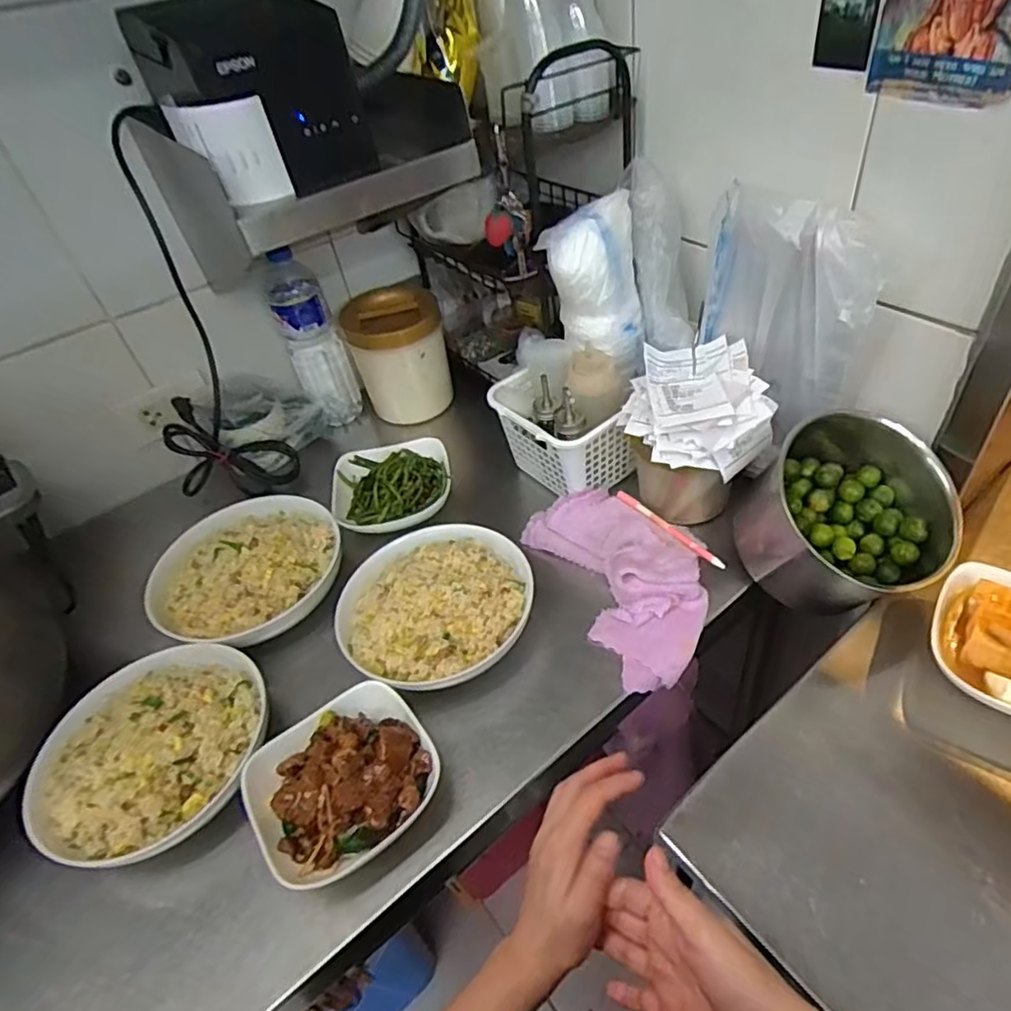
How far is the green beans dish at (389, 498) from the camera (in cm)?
83.4
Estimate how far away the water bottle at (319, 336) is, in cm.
89.3
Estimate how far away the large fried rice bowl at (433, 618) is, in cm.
67.5
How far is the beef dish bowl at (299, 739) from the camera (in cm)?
55.1
